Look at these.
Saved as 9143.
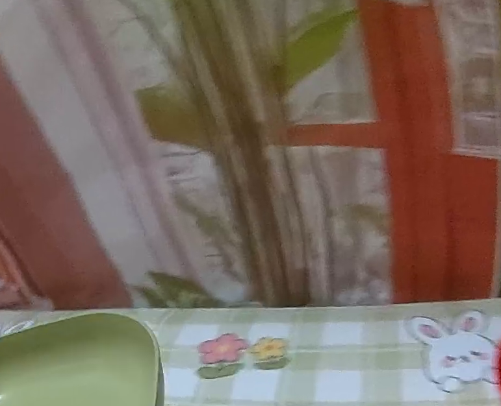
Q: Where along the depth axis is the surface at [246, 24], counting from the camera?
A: Somewhere near 349mm.
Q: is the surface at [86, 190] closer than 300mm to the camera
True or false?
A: false
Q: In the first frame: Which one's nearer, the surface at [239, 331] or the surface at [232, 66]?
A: The closer one is the surface at [232, 66].
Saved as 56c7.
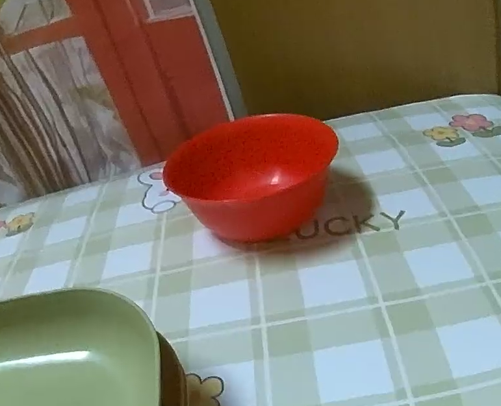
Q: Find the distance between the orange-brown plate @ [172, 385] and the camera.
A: Looks like 156mm.
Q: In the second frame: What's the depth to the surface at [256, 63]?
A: Maybe 459mm.
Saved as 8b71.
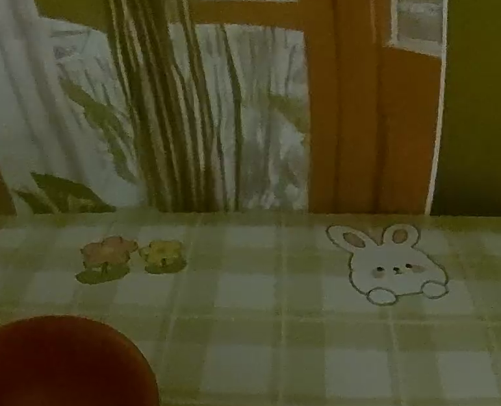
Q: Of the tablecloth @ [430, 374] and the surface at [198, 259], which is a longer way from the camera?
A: Probably the surface at [198, 259].
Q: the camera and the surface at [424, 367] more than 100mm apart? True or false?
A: true
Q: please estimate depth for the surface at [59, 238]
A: Around 364mm.
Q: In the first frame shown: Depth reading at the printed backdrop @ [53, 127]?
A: The depth is 407mm.
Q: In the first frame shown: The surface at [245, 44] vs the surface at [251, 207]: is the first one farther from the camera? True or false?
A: false
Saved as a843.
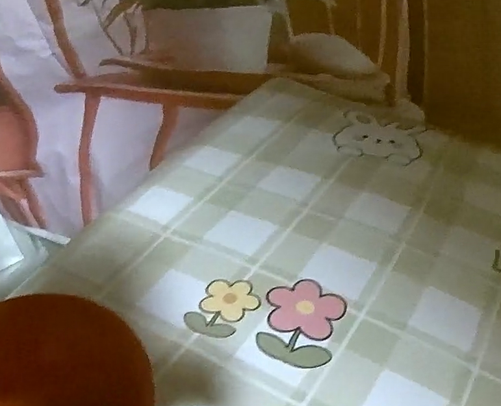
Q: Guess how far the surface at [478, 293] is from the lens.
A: The surface at [478, 293] sits about 252mm away.
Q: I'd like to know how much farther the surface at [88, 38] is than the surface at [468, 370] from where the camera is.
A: Depth difference is 337mm.
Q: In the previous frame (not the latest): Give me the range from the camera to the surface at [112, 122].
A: It's about 387mm away.
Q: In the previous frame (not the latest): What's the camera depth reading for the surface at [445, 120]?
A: The depth is 365mm.
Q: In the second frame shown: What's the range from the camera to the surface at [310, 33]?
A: 447mm.
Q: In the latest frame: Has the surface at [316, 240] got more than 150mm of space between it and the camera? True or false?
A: true
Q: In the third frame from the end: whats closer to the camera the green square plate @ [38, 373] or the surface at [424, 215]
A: It looks like the green square plate @ [38, 373] is nearer.
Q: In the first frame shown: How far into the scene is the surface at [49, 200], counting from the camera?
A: It's about 456mm away.
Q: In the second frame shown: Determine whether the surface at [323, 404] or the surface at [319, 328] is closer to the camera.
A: The surface at [323, 404] is the nearer one.
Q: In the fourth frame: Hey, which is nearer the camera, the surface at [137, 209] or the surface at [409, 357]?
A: The surface at [409, 357].
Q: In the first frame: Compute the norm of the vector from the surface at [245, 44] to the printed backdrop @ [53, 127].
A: I'd say 185mm.
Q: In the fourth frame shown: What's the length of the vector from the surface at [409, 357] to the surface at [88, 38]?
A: Looks like 507mm.
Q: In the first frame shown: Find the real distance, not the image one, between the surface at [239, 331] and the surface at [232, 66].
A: About 228mm.
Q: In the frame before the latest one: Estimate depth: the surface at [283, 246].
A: I'd say 346mm.
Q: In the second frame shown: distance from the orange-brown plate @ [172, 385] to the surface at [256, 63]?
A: Somewhere around 363mm.
